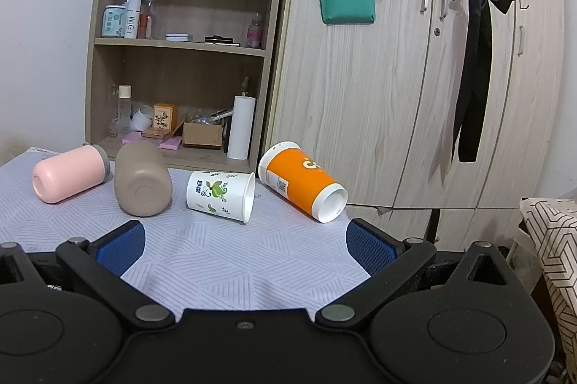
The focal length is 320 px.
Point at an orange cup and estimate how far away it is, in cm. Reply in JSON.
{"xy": [301, 182], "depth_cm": 44.7}
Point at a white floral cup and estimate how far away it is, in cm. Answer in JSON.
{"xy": [221, 190], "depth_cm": 38.9}
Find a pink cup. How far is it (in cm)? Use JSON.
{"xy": [69, 174], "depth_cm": 37.2}
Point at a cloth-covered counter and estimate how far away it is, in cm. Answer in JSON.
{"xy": [206, 264], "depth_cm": 31.5}
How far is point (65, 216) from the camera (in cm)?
34.5
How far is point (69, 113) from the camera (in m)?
1.121
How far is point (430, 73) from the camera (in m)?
0.699
